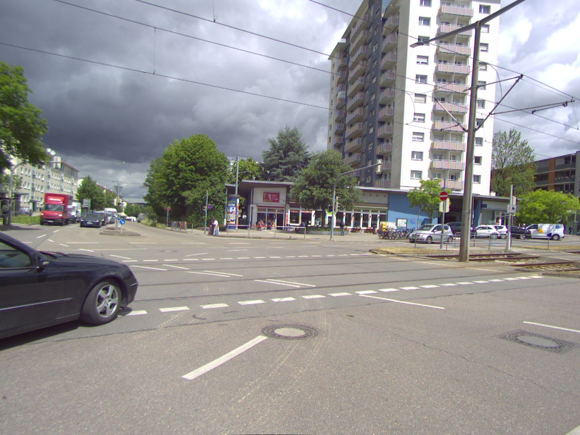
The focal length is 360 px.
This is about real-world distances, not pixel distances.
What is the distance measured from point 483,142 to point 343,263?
53.7m

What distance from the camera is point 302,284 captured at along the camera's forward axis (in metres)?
8.37

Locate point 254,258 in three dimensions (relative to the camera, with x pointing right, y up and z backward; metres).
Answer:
(-1.28, -1.43, -12.77)

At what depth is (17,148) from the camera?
80.7ft

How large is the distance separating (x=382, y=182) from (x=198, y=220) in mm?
29299

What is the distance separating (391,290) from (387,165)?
5229 cm

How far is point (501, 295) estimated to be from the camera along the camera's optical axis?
25.7ft

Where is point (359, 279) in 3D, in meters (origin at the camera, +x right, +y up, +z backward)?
(1.80, -1.55, -9.33)

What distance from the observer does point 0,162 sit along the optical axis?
82.0 feet

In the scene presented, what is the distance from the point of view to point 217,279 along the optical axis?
8.41 metres

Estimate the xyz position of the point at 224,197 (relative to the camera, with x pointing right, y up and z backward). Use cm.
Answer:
(-930, 273, -4982)

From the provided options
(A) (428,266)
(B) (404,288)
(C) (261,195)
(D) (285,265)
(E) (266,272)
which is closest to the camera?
(B) (404,288)

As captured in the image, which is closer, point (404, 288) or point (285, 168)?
point (404, 288)

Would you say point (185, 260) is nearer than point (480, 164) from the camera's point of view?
Yes

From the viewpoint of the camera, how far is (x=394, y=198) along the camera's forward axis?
50589 millimetres

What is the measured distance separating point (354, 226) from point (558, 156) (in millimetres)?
59886

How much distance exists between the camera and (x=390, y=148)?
57235 mm

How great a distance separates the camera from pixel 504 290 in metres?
8.42

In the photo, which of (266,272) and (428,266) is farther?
(428,266)

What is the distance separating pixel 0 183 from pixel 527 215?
2272 inches

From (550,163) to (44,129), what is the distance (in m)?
94.3

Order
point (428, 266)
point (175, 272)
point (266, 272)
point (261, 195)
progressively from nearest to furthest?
point (175, 272)
point (266, 272)
point (428, 266)
point (261, 195)

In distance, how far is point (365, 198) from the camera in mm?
50271
